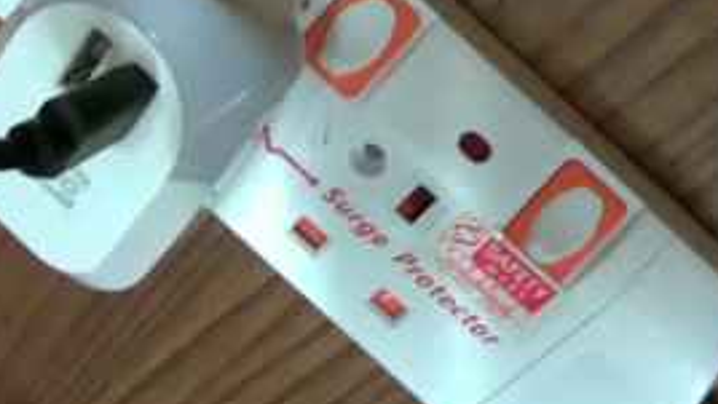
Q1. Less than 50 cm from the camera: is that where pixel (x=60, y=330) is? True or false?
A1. true

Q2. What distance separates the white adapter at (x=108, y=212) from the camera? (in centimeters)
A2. 15.4 cm

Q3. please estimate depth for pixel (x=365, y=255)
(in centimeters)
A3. 18.4 cm

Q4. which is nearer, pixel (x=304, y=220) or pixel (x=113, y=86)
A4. pixel (x=113, y=86)

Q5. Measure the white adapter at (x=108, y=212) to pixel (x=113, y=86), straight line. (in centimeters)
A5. 2.9 cm

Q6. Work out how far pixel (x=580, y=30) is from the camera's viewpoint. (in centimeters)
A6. 17.8 cm

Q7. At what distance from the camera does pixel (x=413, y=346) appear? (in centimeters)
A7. 18.9 cm

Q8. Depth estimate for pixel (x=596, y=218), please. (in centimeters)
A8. 17.0 cm

